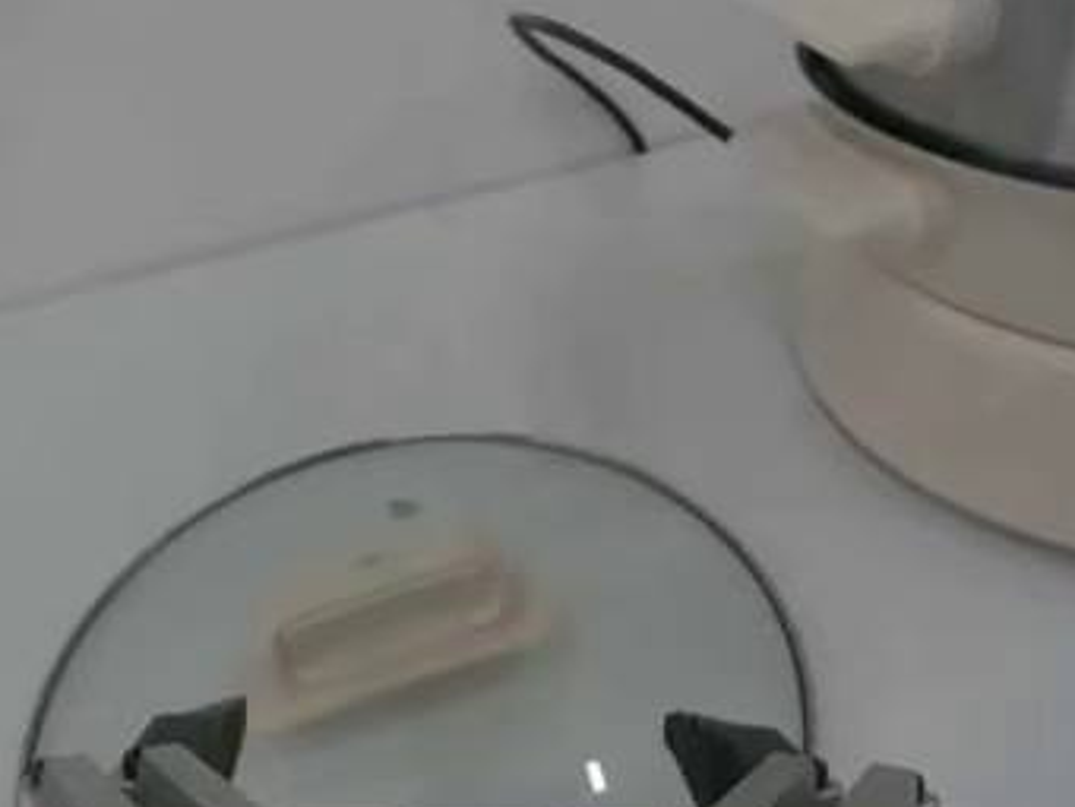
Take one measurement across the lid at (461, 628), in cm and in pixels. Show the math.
Real size ~ 27.4 cm
Edge pixels: (80, 628), (785, 628)
Apparent size = 785 - 80 = 705 px
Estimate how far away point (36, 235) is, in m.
0.634
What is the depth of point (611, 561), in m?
0.404
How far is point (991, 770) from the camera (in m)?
0.317
